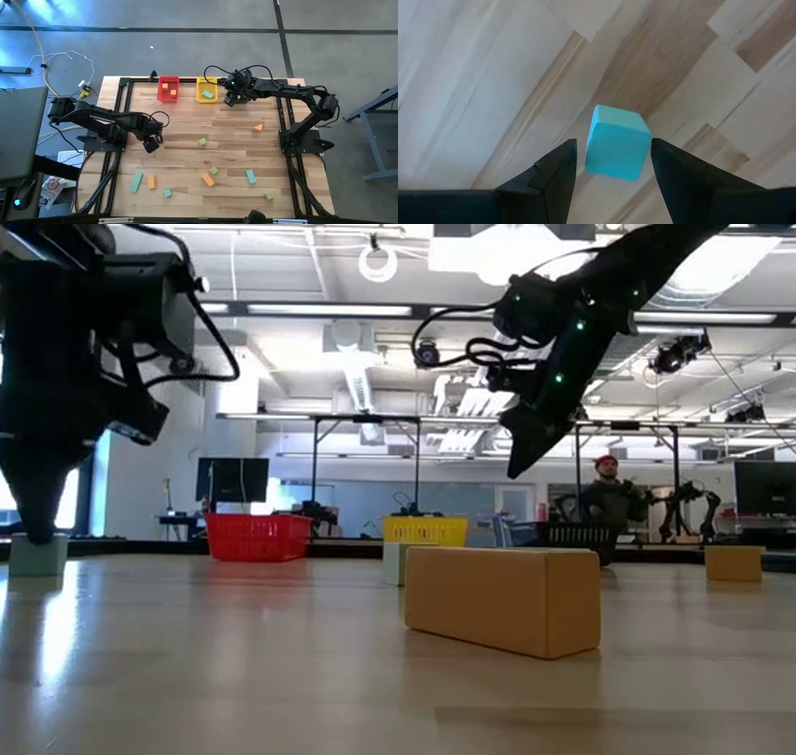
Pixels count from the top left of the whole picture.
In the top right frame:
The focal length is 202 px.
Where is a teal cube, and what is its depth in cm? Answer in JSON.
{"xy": [617, 143], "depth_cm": 9.8}
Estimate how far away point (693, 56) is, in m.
0.12
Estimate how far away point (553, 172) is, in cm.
6.8
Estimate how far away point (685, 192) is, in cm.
7.3
